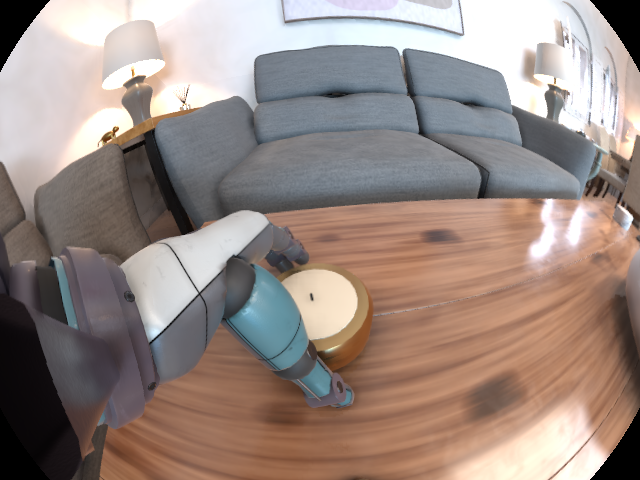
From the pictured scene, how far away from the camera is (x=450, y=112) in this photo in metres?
0.933

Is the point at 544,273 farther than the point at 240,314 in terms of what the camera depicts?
Yes

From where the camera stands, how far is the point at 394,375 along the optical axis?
0.540 feet

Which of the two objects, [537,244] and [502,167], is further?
[502,167]

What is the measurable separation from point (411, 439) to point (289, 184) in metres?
0.595

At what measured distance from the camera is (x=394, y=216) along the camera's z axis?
377 millimetres

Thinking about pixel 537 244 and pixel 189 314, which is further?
pixel 537 244

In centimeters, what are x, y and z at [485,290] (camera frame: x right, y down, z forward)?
(21.4, 6.5, 22.0)

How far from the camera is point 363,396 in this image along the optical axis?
15.3 centimetres

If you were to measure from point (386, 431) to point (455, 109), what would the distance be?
55.74 inches

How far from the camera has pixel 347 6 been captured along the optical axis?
32.59 inches

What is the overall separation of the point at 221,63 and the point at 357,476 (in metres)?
1.866

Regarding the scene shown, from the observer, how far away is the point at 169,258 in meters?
0.066

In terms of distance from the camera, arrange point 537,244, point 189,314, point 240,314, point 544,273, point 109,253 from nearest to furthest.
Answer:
1. point 189,314
2. point 240,314
3. point 544,273
4. point 537,244
5. point 109,253

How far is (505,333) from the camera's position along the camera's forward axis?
0.546 feet

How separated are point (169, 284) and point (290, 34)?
167.0 centimetres

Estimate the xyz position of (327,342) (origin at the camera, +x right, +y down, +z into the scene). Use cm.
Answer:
(0.6, 7.9, 15.5)

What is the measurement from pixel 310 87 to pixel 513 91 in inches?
73.87

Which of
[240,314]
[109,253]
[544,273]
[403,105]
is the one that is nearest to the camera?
[240,314]

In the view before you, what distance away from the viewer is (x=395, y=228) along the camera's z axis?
0.347 m

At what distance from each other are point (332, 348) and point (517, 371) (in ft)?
0.664

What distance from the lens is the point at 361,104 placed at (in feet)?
3.114

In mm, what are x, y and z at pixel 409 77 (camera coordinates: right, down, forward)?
(535, -971, 971)
